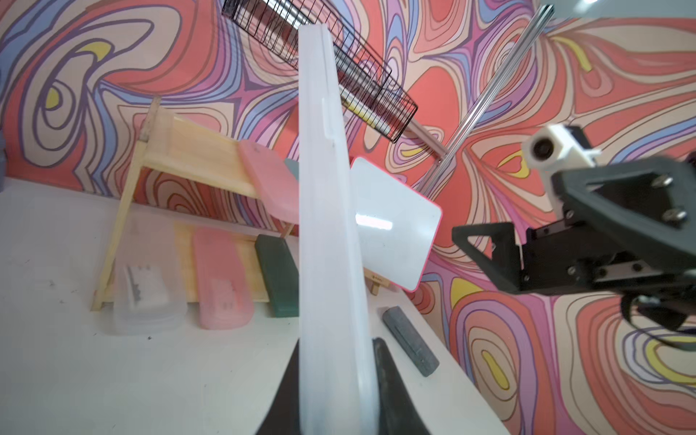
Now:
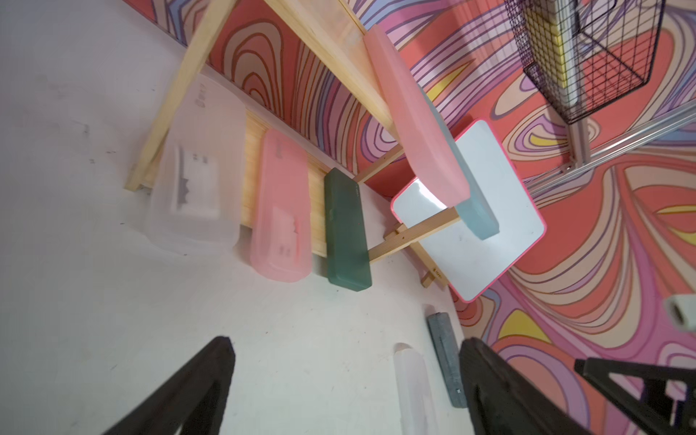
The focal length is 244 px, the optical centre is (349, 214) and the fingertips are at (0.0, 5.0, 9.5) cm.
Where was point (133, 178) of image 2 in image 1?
[97, 300]
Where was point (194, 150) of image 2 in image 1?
[138, 264]
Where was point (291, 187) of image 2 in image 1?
[223, 261]
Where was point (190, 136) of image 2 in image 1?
[133, 256]
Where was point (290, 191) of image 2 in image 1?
[223, 264]
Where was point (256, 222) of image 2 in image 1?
[200, 295]
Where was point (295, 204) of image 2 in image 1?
[230, 271]
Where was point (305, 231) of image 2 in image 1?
[242, 287]
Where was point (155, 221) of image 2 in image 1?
[120, 320]
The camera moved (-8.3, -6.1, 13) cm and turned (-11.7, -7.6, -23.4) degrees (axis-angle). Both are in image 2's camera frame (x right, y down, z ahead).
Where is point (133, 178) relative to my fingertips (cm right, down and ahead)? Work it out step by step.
In image 1: (97, 300)
Lens distortion: small, but non-square pixels can throw off triangulation
Depth by eye: about 21.5 cm
Right of the camera: about -19.1 cm
Down from the camera: about -2.9 cm
Offset = (right, down, depth) - fingertips = (-19.1, -2.9, 21.5) - (0.0, 5.0, 9.5) = (-19.1, -7.9, 12.0) cm
Between the fingers? no
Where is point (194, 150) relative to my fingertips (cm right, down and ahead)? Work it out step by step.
In image 1: (138, 264)
Lens distortion: small, but non-square pixels can throw off triangulation
Depth by eye: about 24.5 cm
Right of the camera: about -15.7 cm
Down from the camera: about -6.0 cm
Offset = (right, down, depth) - fingertips = (-15.7, -6.0, 24.5) - (0.0, 5.0, 9.5) = (-15.7, -11.0, 15.0) cm
Between the fingers? no
